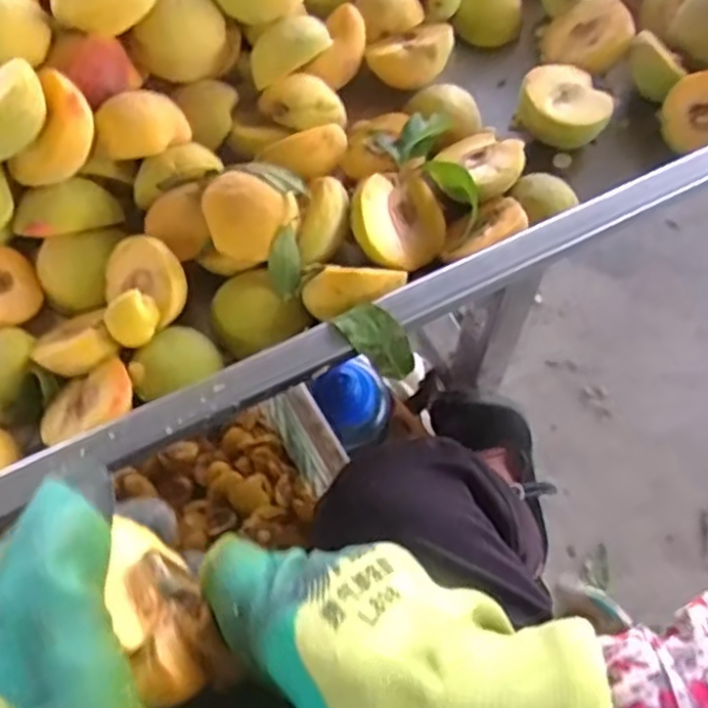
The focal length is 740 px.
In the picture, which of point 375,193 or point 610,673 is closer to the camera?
point 610,673

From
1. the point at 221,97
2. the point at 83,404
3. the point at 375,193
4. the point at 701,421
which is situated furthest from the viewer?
the point at 701,421

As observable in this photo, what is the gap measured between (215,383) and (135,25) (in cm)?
25.0

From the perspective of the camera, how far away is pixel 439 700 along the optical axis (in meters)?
0.22

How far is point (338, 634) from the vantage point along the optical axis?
22.5cm

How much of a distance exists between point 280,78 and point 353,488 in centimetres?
28.5

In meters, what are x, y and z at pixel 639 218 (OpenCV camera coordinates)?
(0.398, -0.189, 1.037)

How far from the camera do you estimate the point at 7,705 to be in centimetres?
19.9

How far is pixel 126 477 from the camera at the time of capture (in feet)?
2.43

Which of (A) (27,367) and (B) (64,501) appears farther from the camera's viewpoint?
(A) (27,367)

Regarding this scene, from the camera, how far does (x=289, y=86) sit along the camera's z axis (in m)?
0.51

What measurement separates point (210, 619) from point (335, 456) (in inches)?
12.79

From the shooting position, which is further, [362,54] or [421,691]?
[362,54]

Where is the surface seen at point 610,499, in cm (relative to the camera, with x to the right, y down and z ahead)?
(29.1, 16.6, 84.5)

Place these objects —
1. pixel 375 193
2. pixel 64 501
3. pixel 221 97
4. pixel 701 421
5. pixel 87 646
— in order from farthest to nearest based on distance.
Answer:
pixel 701 421
pixel 221 97
pixel 375 193
pixel 64 501
pixel 87 646

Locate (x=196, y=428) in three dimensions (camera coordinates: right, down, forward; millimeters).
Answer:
(-83, 39, 395)

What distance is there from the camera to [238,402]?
401 mm

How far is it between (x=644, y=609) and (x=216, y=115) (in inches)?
26.34

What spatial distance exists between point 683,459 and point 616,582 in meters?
0.16

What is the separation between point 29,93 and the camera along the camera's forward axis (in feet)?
1.34

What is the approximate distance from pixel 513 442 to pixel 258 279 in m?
0.38

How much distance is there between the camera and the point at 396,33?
56.1cm

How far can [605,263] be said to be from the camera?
3.333 feet
